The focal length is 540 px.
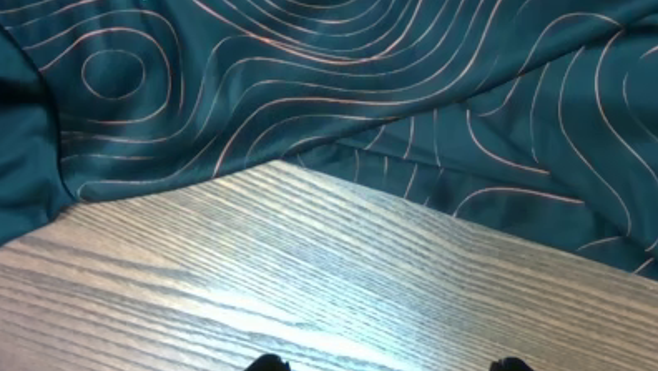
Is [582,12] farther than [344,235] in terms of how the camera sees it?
No

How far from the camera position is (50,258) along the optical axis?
32.9 centimetres

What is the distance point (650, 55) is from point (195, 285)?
259 mm

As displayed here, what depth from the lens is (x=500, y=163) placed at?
0.830 feet

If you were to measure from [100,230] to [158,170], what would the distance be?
0.176ft

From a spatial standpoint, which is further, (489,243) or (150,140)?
(150,140)

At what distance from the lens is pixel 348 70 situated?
0.863ft

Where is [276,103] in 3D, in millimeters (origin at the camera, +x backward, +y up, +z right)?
(-275, 41, -25)

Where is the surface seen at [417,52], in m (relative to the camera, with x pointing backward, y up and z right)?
(-0.253, 0.063, 0.043)

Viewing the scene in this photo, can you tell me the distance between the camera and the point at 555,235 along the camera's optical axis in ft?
0.829

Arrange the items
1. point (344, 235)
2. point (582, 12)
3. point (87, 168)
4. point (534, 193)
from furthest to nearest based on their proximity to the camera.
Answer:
point (87, 168) → point (344, 235) → point (534, 193) → point (582, 12)

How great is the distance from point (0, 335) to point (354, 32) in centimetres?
28.4

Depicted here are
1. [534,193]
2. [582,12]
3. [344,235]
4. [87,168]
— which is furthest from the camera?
[87,168]

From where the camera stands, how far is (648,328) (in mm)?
250

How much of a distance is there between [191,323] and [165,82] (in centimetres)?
13.4

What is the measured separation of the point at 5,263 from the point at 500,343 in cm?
28.9

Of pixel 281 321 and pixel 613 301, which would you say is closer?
pixel 613 301

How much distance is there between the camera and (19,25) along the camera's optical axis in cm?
30.2

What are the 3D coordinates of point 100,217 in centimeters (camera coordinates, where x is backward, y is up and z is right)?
(-31.5, -1.8, -12.6)

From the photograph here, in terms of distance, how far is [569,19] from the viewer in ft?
0.763

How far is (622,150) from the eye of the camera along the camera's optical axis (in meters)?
0.237

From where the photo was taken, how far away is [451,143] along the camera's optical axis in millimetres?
257

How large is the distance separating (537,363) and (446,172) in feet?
0.363
